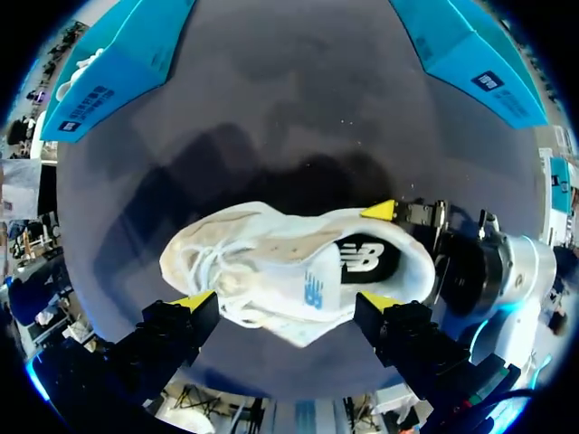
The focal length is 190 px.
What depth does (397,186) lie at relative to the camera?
8.28 inches

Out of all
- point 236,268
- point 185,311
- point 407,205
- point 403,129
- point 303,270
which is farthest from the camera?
point 403,129

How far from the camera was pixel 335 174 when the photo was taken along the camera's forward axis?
21.3cm

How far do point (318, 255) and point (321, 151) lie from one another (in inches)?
5.40

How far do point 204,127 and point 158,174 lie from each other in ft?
0.309

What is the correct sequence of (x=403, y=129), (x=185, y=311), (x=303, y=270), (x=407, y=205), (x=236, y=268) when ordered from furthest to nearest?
(x=403, y=129), (x=407, y=205), (x=236, y=268), (x=303, y=270), (x=185, y=311)

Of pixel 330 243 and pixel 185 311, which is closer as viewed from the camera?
pixel 185 311

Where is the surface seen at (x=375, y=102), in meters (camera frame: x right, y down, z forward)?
(0.113, -0.154, 0.193)

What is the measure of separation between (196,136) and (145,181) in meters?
0.110

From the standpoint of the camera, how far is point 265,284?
0.447ft

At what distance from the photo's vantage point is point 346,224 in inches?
5.67

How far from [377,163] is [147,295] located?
42.7 cm

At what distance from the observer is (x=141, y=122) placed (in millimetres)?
210

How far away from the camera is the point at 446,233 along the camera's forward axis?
0.155 metres

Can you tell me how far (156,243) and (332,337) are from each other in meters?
0.306

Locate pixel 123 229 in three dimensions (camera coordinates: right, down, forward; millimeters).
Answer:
(-288, 13, 243)

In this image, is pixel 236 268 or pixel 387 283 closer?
pixel 236 268

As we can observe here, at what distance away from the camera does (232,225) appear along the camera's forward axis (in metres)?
0.178

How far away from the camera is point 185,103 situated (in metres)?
0.204

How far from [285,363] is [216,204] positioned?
283mm

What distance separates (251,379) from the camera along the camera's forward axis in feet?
0.932

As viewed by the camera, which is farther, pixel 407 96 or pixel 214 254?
pixel 407 96

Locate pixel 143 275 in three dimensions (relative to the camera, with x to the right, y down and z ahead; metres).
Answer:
(-0.253, 0.094, 0.256)
